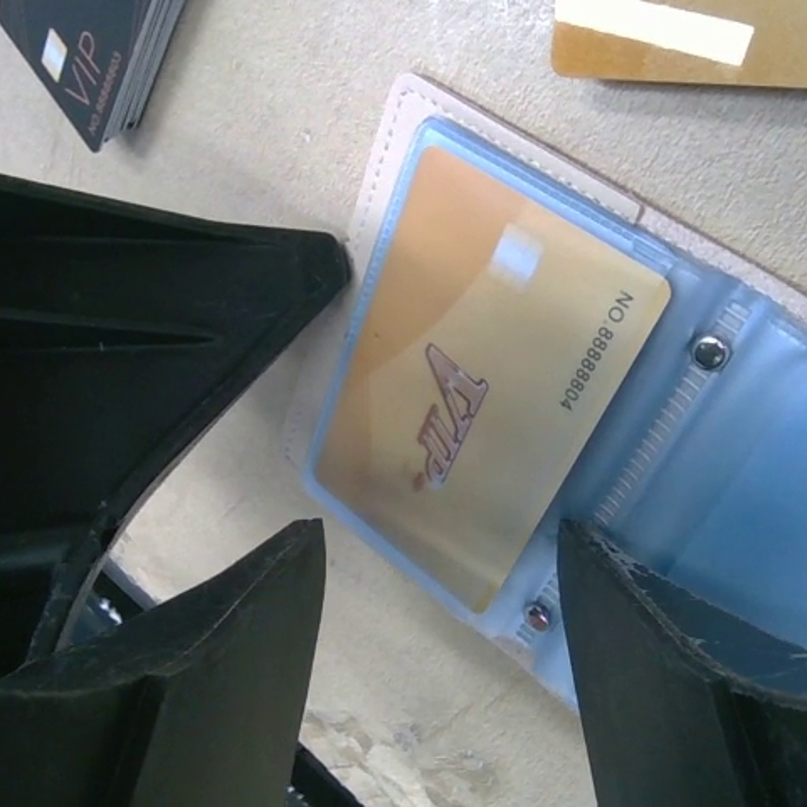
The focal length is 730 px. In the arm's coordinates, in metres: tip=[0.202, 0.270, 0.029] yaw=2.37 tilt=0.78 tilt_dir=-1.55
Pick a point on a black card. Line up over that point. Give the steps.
Black card: pixel (74, 34)
Going straight down, the gripper lands at: (475, 518)
Offset right in the picture: about -0.116 m
Offset up in the picture: about 0.106 m
Picture right, in the arm's axes = (cos(yaw), sin(yaw)) = (cos(2.37), sin(2.37)) = (-0.717, 0.697)
Picture up, in the arm's axes = (-sin(yaw), cos(yaw)) = (-0.697, -0.717)
Move = offset right * picture right + offset up * picture up = -0.116 * (-0.717, 0.697) + 0.106 * (-0.697, -0.717) = (0.009, -0.157) m
New position = tip + move = (0.202, 0.270) + (0.009, -0.157) = (0.211, 0.113) m
Length of the move = sqrt(0.009^2 + (-0.157)^2) = 0.157 m
Already lined up (within 0.02 m)? 0.157 >= 0.02, so no
